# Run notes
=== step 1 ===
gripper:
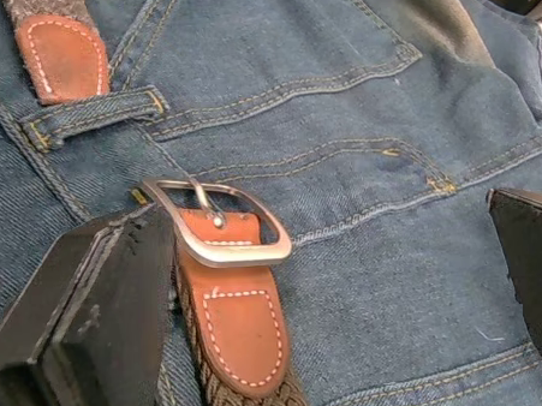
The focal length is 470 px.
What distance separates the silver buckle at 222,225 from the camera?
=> roughly 0.156 meters
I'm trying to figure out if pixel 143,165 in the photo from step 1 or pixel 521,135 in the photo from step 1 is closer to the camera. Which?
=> pixel 143,165 in the photo from step 1
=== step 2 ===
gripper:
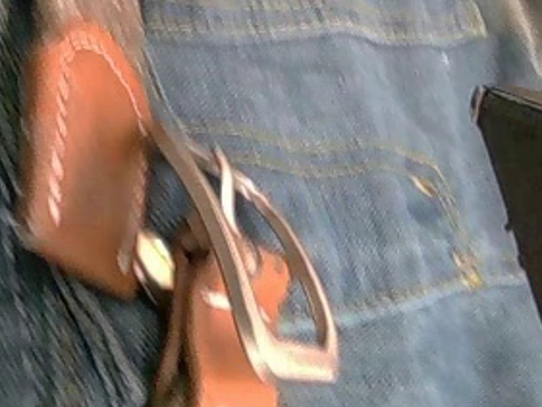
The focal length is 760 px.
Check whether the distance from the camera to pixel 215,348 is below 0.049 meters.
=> no
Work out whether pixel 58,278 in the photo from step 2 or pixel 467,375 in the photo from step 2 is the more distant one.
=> pixel 467,375 in the photo from step 2
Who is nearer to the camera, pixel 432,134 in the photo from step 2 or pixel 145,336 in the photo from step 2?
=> pixel 145,336 in the photo from step 2
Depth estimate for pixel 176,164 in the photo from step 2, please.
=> roughly 0.113 meters
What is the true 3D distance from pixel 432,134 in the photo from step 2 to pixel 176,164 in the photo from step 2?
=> roughly 0.143 meters
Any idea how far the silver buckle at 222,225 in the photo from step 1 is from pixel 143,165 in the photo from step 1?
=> roughly 0.037 meters
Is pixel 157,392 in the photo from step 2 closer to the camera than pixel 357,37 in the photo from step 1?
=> yes
